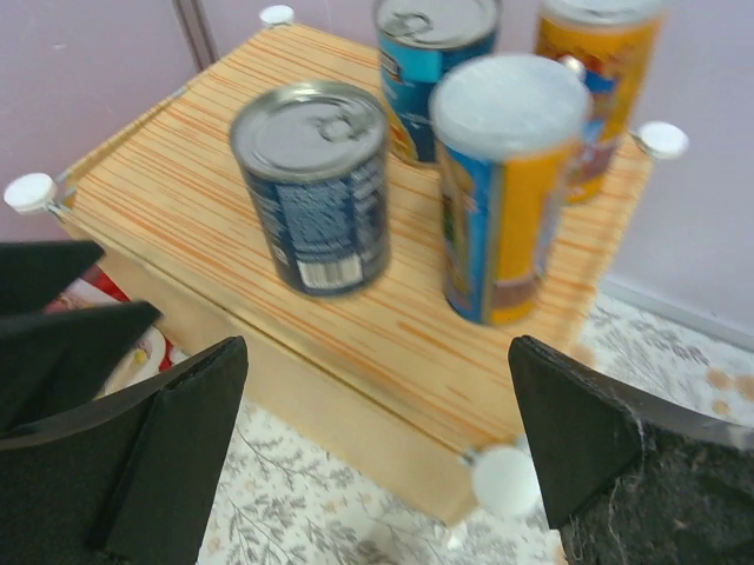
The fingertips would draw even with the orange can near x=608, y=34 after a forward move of 0.169 m.
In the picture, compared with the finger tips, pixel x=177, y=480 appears lower.
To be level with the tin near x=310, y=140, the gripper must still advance 0.134 m.
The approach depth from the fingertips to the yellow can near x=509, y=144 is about 0.078 m.
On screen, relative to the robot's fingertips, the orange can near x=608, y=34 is higher.
